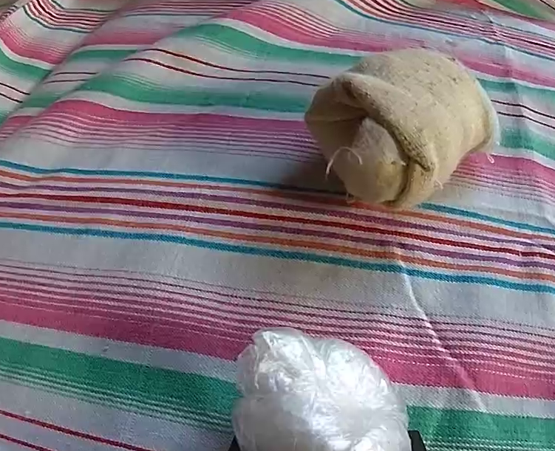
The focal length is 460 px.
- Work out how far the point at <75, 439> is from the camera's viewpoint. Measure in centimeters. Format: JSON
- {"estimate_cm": 11}
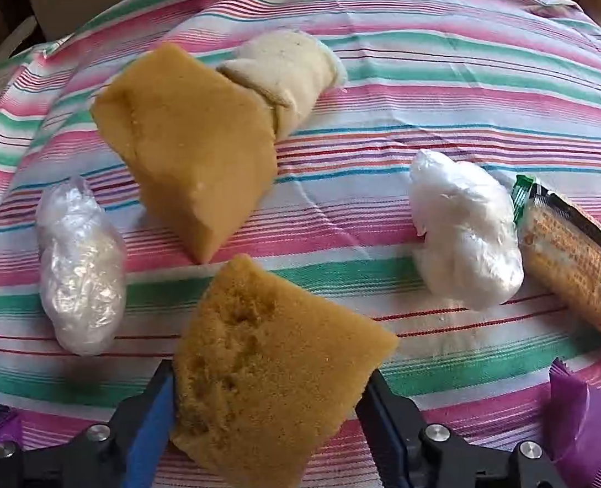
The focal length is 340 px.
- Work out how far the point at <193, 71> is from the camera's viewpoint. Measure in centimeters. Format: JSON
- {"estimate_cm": 9}
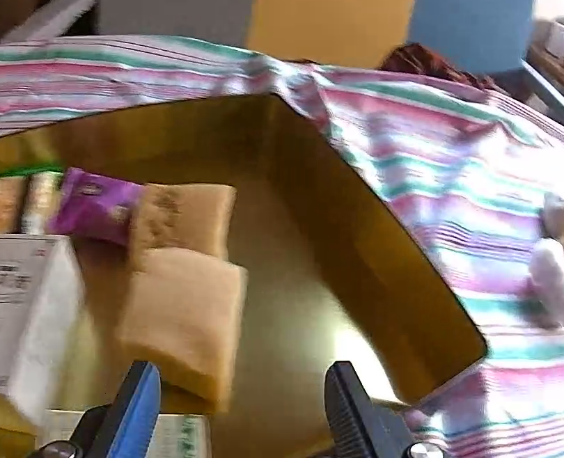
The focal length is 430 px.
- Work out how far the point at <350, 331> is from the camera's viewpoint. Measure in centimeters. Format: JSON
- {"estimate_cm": 26}
